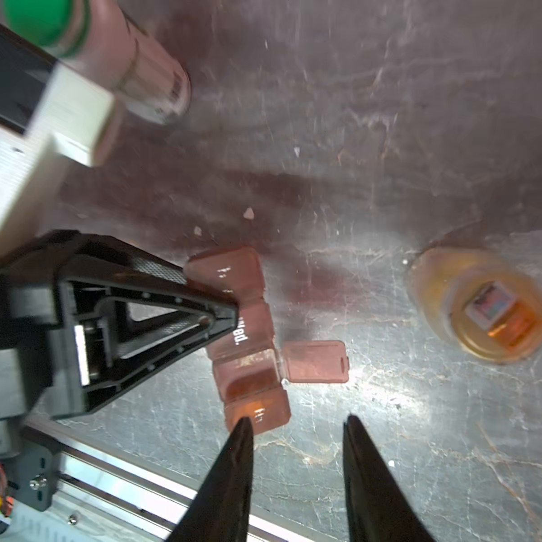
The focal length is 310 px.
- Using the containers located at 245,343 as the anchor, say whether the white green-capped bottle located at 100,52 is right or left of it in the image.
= left
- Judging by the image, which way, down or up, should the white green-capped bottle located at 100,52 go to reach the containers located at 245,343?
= down
